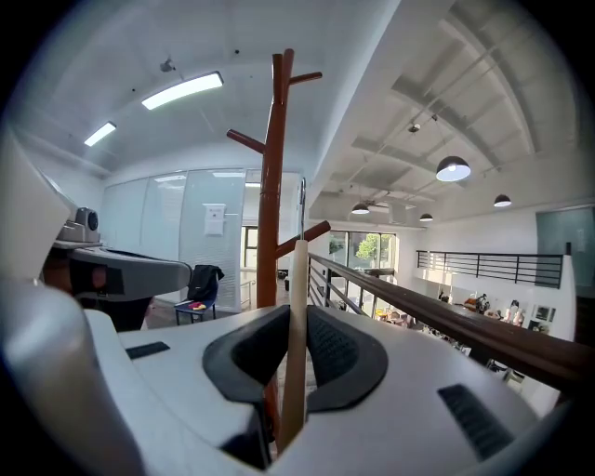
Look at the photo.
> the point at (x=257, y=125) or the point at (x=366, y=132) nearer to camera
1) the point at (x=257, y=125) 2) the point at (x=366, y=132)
1
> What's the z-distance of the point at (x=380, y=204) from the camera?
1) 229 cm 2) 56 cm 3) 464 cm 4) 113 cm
3
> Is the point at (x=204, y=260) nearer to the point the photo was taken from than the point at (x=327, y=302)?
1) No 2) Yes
1
